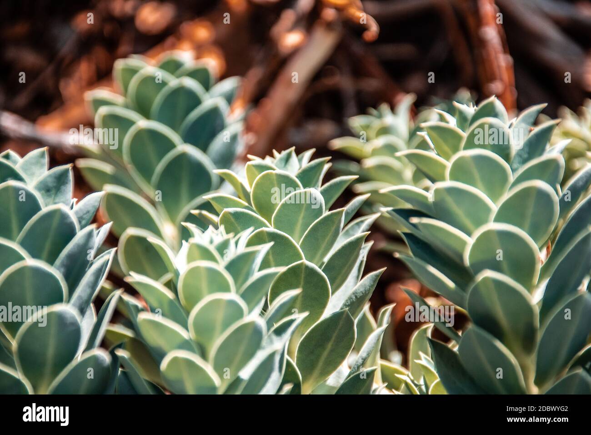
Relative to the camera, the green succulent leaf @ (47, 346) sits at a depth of 23.0 centimetres.
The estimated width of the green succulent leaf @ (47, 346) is 2.2 centimetres.
